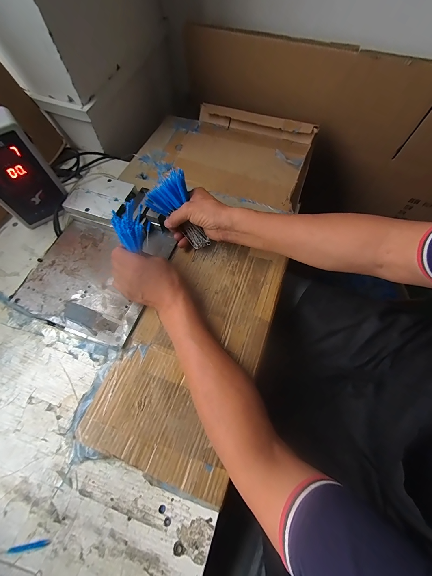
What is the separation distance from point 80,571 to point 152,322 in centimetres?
30.4

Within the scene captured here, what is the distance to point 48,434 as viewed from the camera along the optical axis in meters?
0.341

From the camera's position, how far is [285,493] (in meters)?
0.235

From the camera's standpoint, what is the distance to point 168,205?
42.2cm

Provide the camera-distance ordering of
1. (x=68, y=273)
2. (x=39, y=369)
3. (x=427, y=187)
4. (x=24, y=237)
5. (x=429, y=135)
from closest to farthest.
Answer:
(x=39, y=369) < (x=68, y=273) < (x=24, y=237) < (x=429, y=135) < (x=427, y=187)

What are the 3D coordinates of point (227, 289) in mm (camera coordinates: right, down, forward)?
(22, 2, 434)

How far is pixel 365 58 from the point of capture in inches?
19.71

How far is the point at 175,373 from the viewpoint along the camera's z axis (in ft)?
1.219

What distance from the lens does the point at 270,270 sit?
0.450 metres

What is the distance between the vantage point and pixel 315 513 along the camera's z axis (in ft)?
0.680

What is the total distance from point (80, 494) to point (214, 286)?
0.345 metres

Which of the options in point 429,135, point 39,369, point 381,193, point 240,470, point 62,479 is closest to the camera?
point 240,470

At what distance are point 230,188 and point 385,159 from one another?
476 millimetres

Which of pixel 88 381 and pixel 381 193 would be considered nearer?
pixel 88 381

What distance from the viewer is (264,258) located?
1.520 feet

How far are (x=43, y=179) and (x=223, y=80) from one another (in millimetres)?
548

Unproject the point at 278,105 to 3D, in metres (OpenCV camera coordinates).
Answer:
(0.173, -0.506, 0.666)

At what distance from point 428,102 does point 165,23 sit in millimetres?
725

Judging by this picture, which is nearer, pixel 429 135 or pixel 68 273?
pixel 68 273

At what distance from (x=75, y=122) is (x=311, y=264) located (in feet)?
1.983

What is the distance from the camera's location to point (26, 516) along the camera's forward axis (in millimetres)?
301

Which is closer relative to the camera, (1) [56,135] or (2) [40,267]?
(2) [40,267]

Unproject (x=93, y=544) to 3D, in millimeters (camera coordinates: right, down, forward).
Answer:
(-147, 310, 289)
